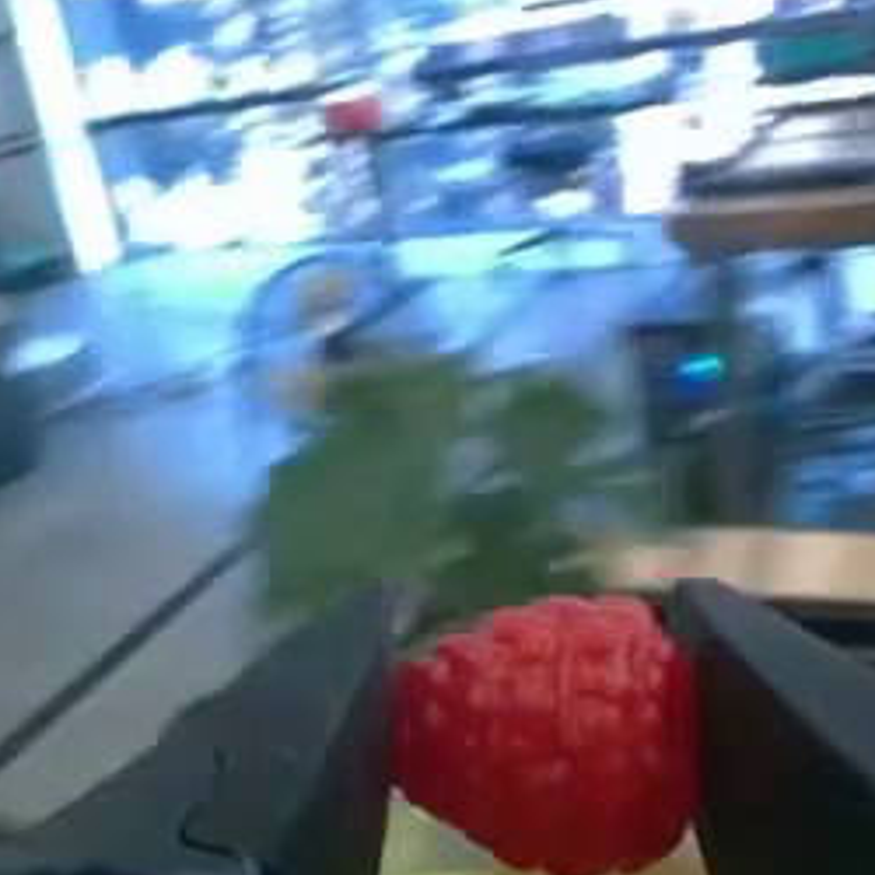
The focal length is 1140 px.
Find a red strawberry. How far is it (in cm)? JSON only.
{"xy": [540, 736], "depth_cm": 8.8}
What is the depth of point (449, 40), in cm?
422.3
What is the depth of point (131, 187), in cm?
507.7
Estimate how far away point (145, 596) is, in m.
2.83
